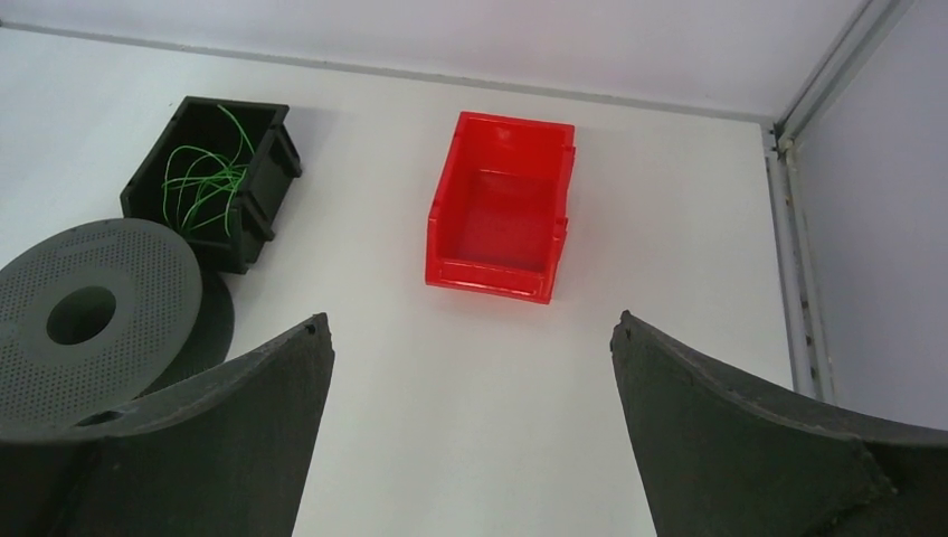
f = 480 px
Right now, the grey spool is 0.43 m from the gripper tips.
